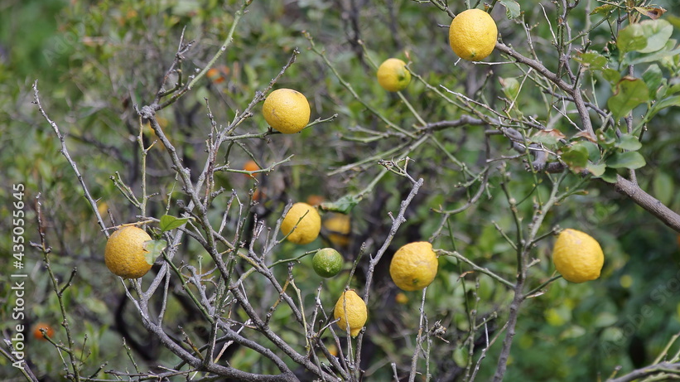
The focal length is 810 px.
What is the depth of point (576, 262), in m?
1.003
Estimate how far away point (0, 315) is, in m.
1.530
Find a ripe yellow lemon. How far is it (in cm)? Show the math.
Pixel: (577, 256)
Opposite edges: (561, 232), (594, 279)
Size in the image = sqrt((594 - 561)**2 + (279 - 232)**2) = 57 px
Real size ~ 7.1 cm
Distance = focal length * real size / size in the image = 810 * 7.1 / 57 = 100.9 cm
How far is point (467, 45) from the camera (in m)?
1.098
